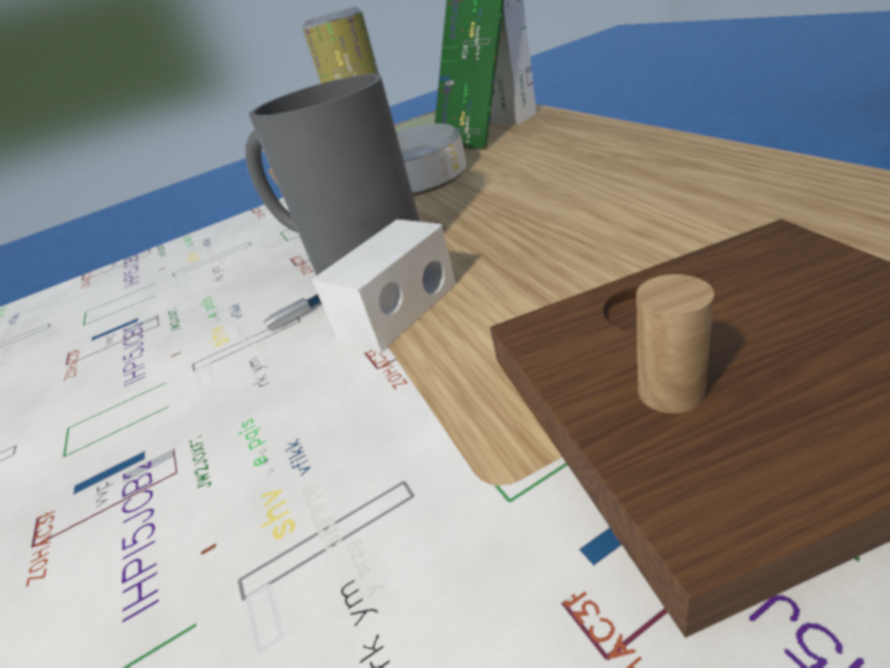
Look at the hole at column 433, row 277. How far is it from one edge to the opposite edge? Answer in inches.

0.7 inches

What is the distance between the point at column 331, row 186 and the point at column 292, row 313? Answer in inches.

3.0 inches

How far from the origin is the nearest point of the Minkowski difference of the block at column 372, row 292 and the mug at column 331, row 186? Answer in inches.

0.4 inches

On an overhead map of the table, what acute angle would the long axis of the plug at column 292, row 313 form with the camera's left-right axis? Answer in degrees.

36°

